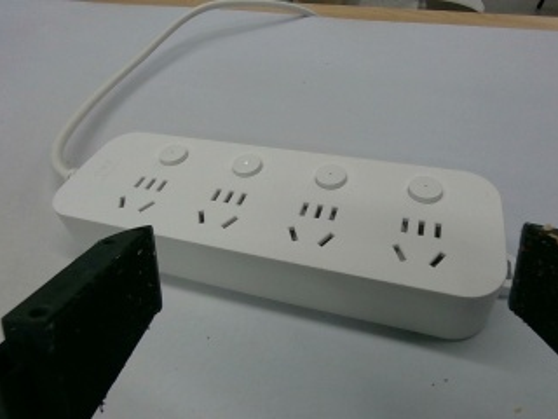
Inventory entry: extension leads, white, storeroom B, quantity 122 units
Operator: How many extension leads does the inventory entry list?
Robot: 122 units
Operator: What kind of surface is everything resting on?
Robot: A plain white tabletop
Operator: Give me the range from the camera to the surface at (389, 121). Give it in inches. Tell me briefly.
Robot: The scene depth at the surface at (389, 121) is 9.7 inches.
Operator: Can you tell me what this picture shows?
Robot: A white power strip with four sets of sockets and four round buttons lies on a white surface, with two dark gripper fingers reaching in from the sides.
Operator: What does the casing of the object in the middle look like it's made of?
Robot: It seems to be made of smooth white plastic.
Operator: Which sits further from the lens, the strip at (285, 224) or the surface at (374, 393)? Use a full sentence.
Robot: Out of the surface at (374, 393) and the strip at (285, 224), the one further from the camera is the strip at (285, 224).
